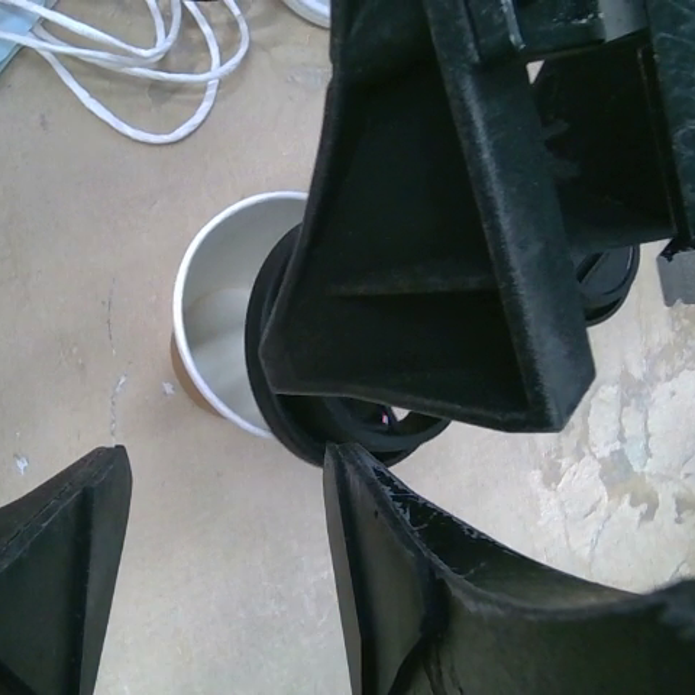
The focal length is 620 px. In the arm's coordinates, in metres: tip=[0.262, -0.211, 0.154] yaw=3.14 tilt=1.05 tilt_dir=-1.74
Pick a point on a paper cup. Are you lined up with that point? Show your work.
Paper cup: at (232, 245)
Going straight down, the gripper lands at: (152, 467)
Gap right in the image: about 0.016 m
Gap up in the image: about 0.076 m
Image right, in the arm's axes = (cos(yaw), sin(yaw)) = (cos(3.14), sin(3.14)) = (-1.000, 0.002)
Image up, in the arm's axes = (-sin(yaw), cos(yaw)) = (-0.002, -1.000)
Move = gap right * image right + gap up * image up = 0.016 * (-1.000, 0.002) + 0.076 * (-0.002, -1.000) = (-0.016, -0.076) m
New position = tip + move = (0.262, -0.211) + (-0.016, -0.076) = (0.246, -0.287) m
Distance to move = sqrt((-0.016)^2 + (-0.076)^2) = 0.078 m
Lined up (within 0.02 m)? 0.078 >= 0.02, so no
